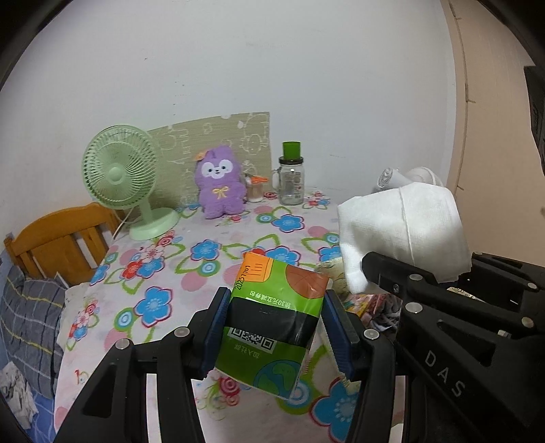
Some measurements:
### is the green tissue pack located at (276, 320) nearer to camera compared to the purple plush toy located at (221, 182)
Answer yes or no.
Yes.

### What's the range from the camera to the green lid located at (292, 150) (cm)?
It's roughly 54.9 centimeters from the lens.

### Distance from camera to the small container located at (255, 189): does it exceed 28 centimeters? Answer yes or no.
Yes.

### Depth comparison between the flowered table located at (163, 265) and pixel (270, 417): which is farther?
The flowered table located at (163, 265) is further.

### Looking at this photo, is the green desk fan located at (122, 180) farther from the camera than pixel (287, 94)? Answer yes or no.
No.

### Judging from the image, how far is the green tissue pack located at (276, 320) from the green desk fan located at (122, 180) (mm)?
Somewhere around 478 millimeters.

